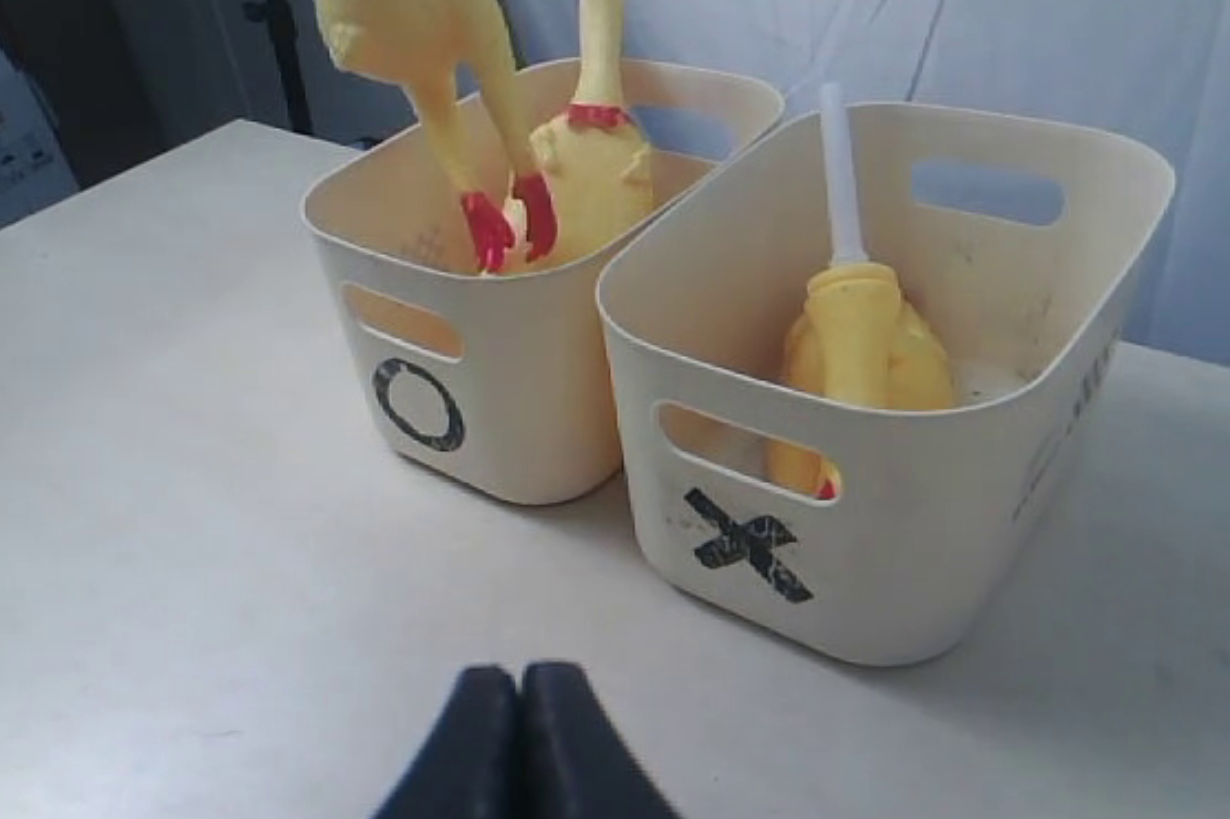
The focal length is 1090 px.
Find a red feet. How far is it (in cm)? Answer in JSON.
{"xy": [529, 189], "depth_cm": 53.2}
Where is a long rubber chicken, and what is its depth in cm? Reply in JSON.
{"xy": [401, 27], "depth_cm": 45.0}
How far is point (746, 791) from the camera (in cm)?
41.3
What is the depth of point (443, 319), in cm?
49.3
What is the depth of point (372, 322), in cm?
54.5
